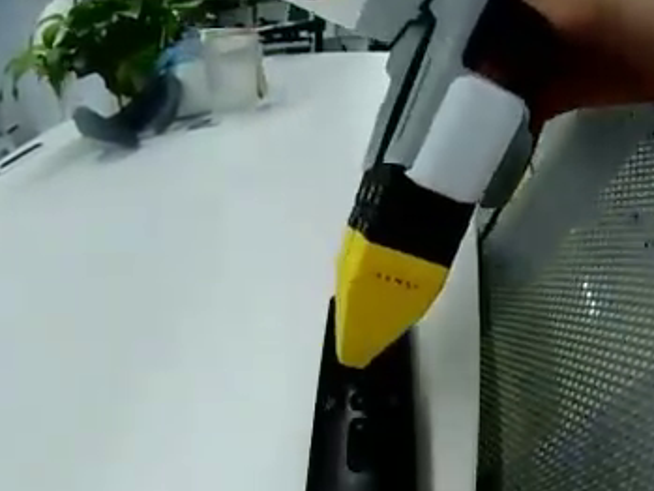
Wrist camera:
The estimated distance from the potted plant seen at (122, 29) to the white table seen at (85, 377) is 21.9 in.
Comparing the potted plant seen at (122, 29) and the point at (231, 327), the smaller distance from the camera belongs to the point at (231, 327).
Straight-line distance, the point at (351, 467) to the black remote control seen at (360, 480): 0.3 in.
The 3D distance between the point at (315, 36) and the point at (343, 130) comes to 55.5 in.
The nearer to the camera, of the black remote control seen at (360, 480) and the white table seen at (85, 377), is the black remote control.
